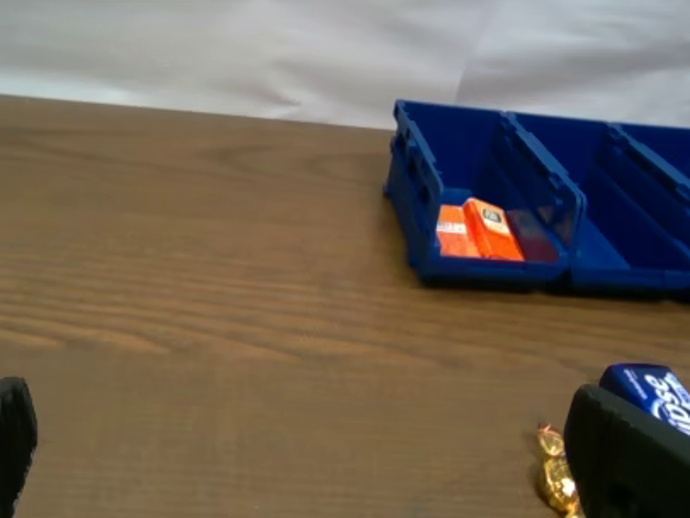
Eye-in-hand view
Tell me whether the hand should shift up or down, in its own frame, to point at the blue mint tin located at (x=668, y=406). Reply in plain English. You'd move down.
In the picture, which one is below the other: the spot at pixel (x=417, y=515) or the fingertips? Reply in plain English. The spot at pixel (x=417, y=515) appears below the fingertips in the picture.
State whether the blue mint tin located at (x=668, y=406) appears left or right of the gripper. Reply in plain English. From what I can see, right.
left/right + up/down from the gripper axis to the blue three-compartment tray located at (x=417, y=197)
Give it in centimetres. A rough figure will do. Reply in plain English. You'd move 7 cm right and 9 cm down.
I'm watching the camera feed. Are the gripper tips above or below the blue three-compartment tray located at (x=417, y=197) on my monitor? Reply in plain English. In the photo, the gripper tips are below the blue three-compartment tray located at (x=417, y=197).
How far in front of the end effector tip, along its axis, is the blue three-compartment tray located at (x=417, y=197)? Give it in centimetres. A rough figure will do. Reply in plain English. Looks like 30 cm.
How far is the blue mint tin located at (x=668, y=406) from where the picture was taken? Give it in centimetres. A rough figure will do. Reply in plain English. It's about 29 cm away.
